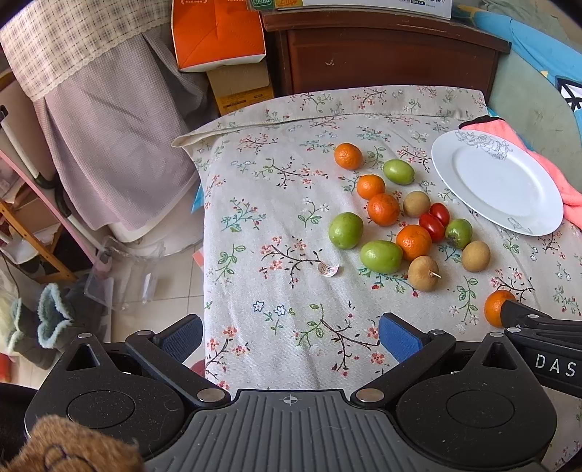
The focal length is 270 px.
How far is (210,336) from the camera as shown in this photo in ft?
0.69

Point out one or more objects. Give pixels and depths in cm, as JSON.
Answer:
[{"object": "lone orange", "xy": [495, 308], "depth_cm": 16.9}, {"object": "small paper scrap", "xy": [329, 269], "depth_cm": 23.1}]

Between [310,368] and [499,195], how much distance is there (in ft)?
0.96

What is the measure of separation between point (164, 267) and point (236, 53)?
1.754ft

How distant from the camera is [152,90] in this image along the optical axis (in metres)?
0.38

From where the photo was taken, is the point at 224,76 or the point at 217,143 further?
the point at 224,76

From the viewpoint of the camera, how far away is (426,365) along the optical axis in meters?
0.07

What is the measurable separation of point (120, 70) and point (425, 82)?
559 mm

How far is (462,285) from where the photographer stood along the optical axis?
0.20 metres

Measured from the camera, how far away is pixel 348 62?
1.200 feet

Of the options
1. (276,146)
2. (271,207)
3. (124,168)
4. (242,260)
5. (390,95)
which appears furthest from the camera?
(124,168)

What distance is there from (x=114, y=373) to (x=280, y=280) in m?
0.17

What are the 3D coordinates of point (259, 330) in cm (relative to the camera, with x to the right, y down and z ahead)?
(-2.6, 6.3, 20.7)

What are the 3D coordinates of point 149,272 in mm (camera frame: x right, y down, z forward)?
(-364, 56, 626)

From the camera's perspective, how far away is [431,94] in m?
0.38

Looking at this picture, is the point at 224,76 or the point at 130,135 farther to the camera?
the point at 224,76

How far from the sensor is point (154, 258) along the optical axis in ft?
2.12

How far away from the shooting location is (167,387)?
0.197ft
